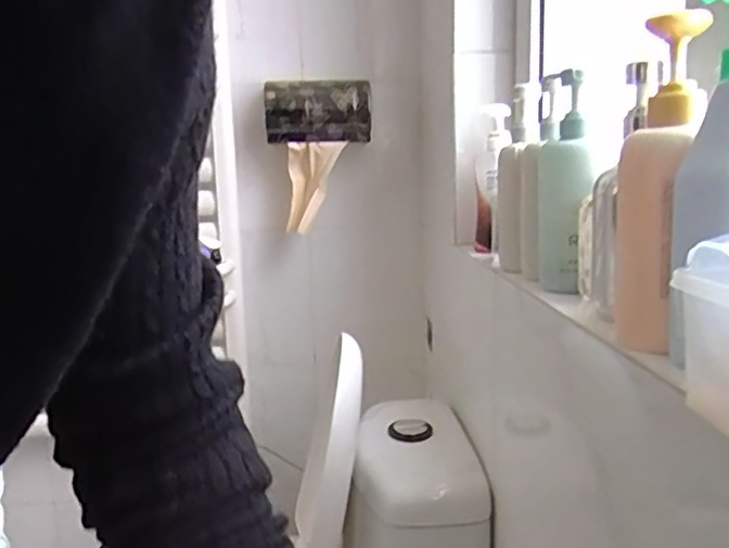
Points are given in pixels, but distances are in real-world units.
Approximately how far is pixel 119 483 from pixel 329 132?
91.3cm

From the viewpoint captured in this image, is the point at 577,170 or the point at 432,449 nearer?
the point at 577,170

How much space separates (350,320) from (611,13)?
32.00 inches

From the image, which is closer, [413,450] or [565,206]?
[565,206]

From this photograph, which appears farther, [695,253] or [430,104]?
[430,104]

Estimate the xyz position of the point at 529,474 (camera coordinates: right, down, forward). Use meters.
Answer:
(0.193, 0.235, 0.741)

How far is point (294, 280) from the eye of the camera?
1395 mm

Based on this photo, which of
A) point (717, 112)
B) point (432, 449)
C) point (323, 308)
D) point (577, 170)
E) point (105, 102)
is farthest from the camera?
point (323, 308)

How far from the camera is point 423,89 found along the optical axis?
1212mm

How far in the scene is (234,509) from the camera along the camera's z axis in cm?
32.2

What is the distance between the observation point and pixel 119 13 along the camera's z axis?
195mm

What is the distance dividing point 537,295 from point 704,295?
0.318m

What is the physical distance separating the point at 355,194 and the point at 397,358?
380mm

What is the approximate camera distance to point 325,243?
1.387 meters

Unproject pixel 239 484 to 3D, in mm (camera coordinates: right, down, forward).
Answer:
(-65, 110, 330)

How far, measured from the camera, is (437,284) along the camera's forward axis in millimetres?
1189

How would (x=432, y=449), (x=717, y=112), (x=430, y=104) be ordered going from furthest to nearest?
1. (x=430, y=104)
2. (x=432, y=449)
3. (x=717, y=112)

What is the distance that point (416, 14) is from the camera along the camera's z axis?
3.856 ft

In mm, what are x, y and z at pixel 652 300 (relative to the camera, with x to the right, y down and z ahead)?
(189, 17, 417)

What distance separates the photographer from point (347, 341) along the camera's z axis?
0.885 meters

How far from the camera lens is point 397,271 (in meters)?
1.276

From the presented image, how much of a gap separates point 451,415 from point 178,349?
2.390ft

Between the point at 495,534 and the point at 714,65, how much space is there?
59.0cm
